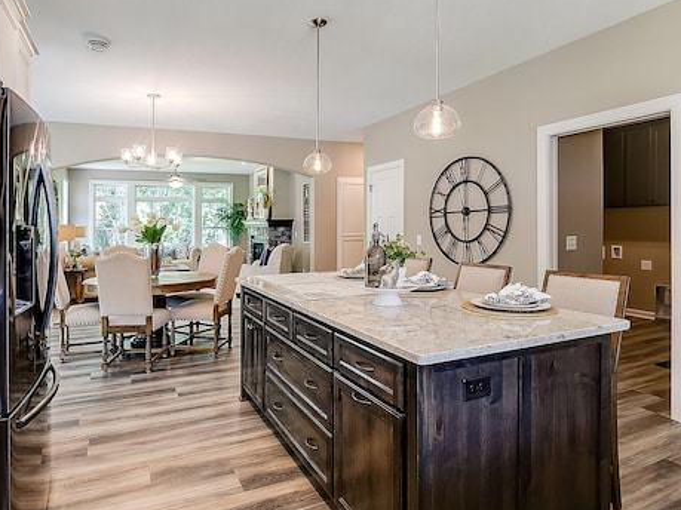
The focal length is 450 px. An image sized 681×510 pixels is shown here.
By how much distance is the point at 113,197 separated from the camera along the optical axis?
34.9ft

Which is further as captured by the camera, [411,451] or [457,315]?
[457,315]

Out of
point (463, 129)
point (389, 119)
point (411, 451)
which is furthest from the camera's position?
point (389, 119)

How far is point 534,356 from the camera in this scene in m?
1.60

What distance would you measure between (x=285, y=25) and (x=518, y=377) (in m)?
2.81

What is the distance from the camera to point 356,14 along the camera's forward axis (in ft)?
9.95

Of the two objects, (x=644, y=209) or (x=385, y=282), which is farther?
(x=644, y=209)

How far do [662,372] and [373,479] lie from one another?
11.6 ft

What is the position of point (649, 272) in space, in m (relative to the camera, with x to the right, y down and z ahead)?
(4.04, 0.21, 6.18)

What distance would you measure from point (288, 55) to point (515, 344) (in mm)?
3144

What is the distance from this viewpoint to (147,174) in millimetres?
10877

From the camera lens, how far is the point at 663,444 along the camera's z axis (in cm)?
277

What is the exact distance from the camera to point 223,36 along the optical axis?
3.32m

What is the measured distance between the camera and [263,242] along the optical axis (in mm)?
9851

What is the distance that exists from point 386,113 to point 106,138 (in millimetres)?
3887

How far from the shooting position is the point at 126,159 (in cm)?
531

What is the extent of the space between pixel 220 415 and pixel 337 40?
114 inches

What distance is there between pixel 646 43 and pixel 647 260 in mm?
3940

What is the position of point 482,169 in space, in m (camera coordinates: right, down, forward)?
(1.38, -0.84, 4.44)

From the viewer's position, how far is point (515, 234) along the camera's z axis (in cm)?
414

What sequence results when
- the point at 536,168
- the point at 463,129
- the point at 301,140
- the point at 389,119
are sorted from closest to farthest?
the point at 536,168 → the point at 463,129 → the point at 389,119 → the point at 301,140

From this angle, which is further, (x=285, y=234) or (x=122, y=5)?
(x=285, y=234)

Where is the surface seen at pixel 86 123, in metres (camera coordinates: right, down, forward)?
(-3.50, -1.81, 5.89)
